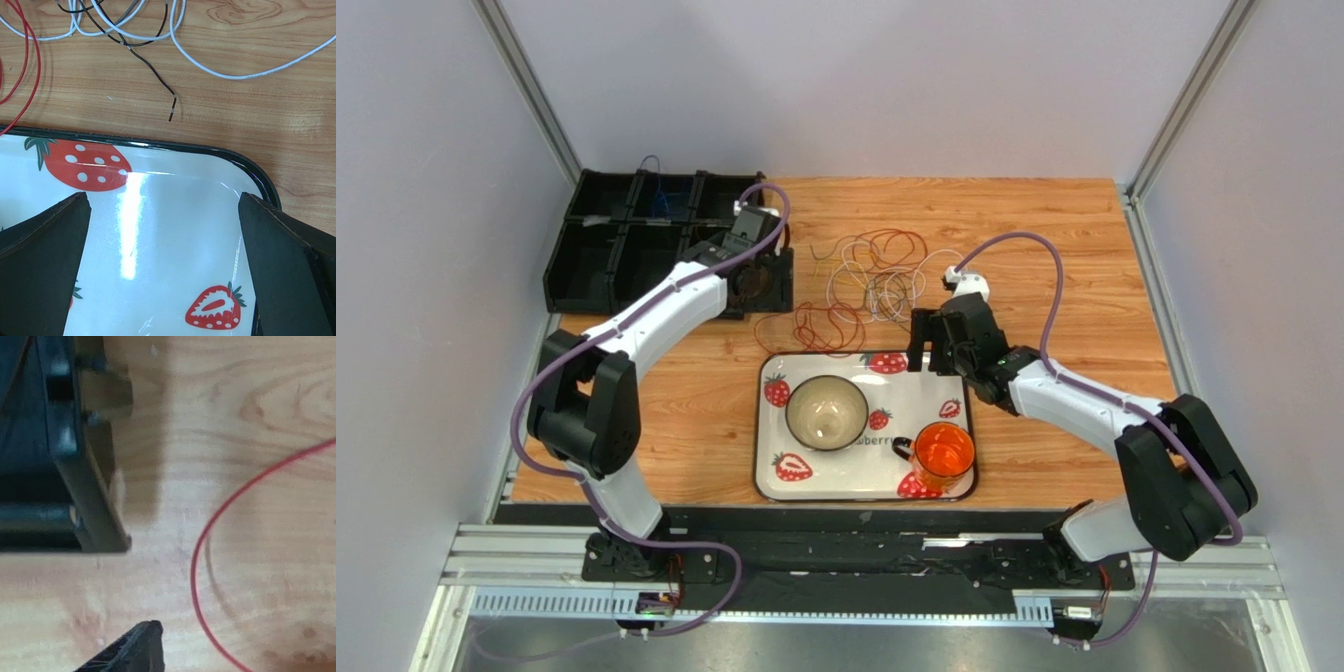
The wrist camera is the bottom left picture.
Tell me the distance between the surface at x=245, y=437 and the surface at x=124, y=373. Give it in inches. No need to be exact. roughly 2 inches
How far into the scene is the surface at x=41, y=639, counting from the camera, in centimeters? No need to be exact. roughly 28 centimeters
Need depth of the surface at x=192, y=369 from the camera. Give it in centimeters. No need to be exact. roughly 25 centimeters
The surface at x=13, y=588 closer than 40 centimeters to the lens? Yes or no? yes
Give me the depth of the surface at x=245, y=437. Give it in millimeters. roughly 248 millimeters
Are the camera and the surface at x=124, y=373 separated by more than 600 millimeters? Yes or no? no
